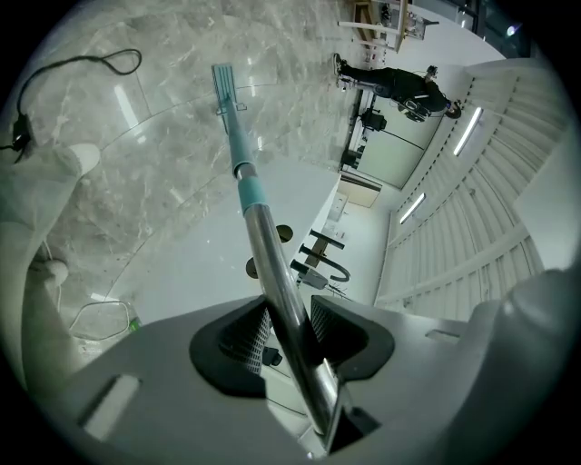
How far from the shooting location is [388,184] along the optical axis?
4.57 m

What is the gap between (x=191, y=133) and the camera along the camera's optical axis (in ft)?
1.44

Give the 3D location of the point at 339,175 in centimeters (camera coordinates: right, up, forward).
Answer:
(37.3, 42.6, 97.2)

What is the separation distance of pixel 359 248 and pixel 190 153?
4778 millimetres

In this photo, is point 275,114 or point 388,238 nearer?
point 275,114

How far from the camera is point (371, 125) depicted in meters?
3.23

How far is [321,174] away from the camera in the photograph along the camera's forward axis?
965 millimetres

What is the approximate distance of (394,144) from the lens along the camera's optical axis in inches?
139.05

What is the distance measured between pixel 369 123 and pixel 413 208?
2.87 metres

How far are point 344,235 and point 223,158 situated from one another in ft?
14.66

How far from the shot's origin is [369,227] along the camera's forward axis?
470.0cm

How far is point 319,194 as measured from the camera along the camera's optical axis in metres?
0.84

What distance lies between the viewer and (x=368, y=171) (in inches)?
185.16

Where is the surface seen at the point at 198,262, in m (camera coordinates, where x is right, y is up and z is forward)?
(-0.441, -0.152, 0.578)

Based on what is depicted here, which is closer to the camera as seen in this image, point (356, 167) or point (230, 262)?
point (230, 262)

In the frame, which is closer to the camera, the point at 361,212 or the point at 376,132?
the point at 376,132

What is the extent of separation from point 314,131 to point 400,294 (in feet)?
11.76
